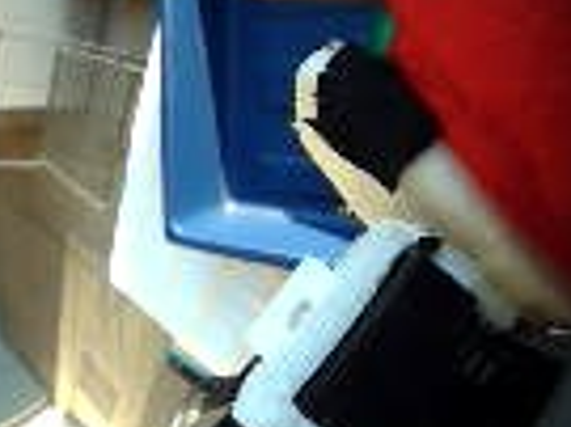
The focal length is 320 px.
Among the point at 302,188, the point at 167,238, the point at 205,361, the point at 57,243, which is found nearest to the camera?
the point at 167,238

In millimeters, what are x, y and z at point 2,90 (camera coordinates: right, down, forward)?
(-1077, -538, 913)

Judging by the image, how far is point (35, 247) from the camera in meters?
1.864

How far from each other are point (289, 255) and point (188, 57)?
197 mm

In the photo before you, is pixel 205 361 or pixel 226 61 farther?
pixel 205 361

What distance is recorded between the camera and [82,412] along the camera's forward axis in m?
2.141

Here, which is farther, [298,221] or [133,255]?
[133,255]

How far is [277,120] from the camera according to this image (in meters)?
0.324

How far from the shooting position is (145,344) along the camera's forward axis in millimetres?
1624

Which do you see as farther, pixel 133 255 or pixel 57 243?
pixel 57 243

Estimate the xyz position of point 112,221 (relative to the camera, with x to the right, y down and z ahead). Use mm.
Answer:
(-897, 35, 1520)

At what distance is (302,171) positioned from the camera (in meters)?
0.326

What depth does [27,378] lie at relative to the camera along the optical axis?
2.388 meters

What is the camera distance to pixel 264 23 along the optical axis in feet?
1.006

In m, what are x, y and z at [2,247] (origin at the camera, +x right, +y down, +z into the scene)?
(-2.455, 0.265, 2.093)

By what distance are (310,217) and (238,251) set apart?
0.096m

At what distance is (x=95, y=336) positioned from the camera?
1.795 metres

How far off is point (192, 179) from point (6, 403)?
3.691m

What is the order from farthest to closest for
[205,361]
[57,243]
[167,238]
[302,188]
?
[57,243] > [205,361] > [302,188] > [167,238]

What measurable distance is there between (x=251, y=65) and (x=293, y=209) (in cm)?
15.3

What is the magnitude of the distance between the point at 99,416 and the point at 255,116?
2.861 m

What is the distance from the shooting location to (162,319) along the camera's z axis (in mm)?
433

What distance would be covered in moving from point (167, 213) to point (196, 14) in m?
0.192
